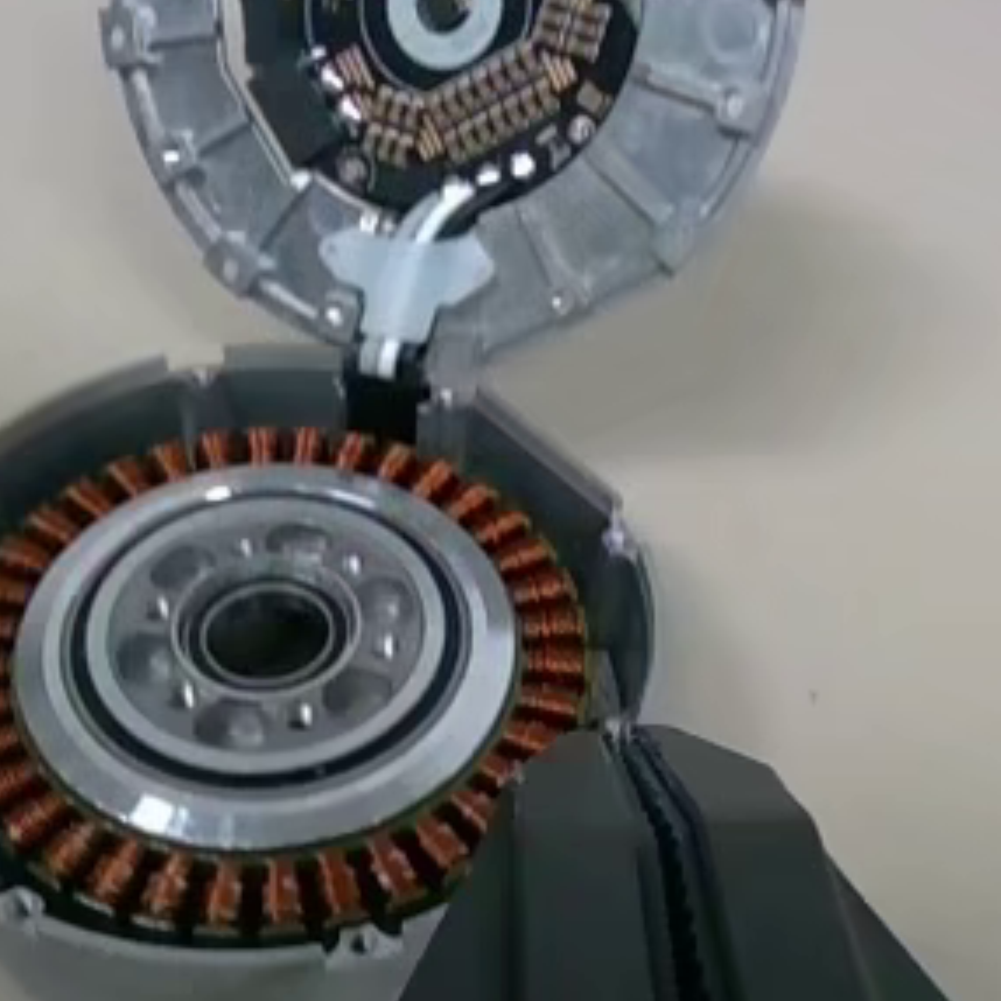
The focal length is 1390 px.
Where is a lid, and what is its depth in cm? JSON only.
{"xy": [453, 43], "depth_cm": 18.2}
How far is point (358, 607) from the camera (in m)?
0.170
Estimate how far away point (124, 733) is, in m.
0.157
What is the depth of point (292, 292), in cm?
19.4
